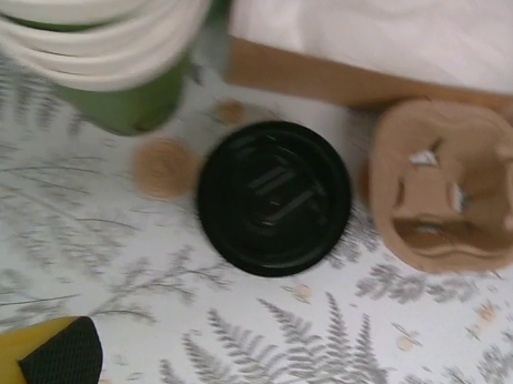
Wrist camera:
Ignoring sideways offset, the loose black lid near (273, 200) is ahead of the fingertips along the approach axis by 0.16 meters.
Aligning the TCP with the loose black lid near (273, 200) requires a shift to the left.
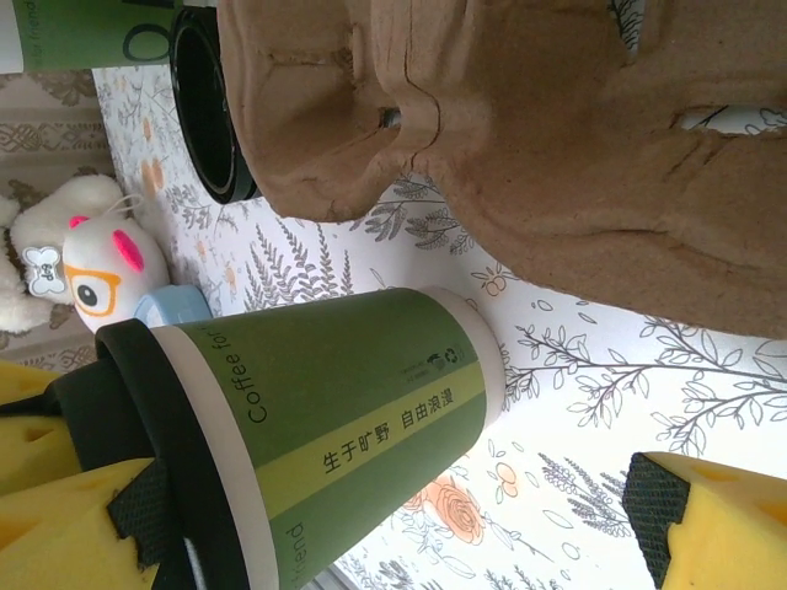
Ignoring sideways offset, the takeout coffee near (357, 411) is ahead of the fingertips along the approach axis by 0.03 meters.
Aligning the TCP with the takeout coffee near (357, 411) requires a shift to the left.
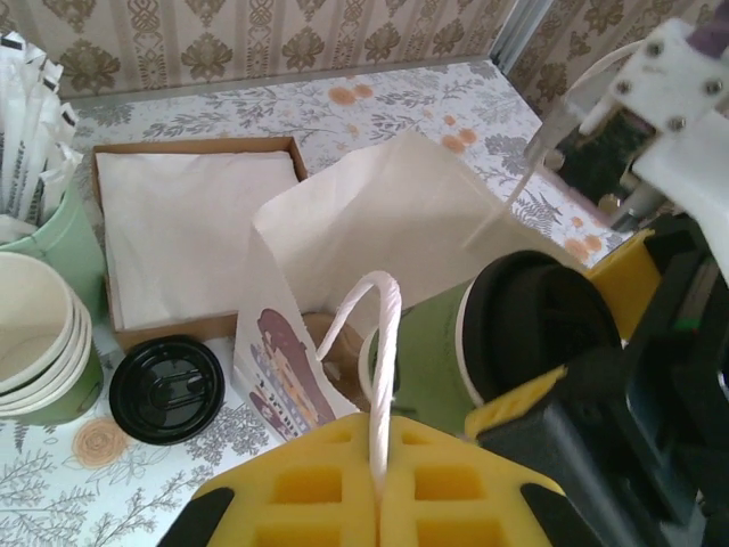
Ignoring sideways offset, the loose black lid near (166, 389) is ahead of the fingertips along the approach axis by 0.23 meters.
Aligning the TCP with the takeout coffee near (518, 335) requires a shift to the right.
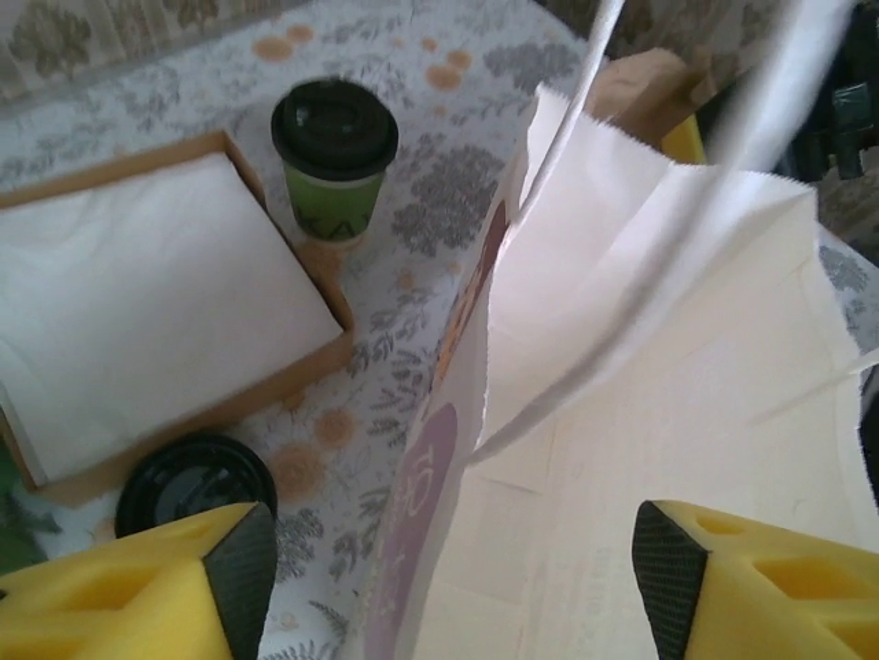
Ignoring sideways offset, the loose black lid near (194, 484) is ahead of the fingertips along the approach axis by 0.19 meters.
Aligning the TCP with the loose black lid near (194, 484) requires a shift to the left.
